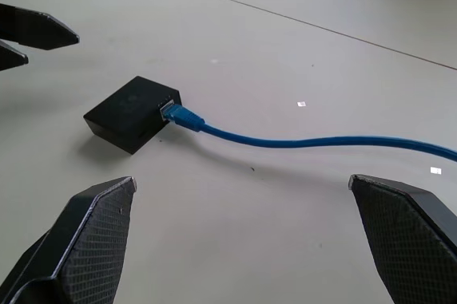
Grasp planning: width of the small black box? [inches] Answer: 2 inches
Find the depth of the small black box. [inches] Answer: 8 inches
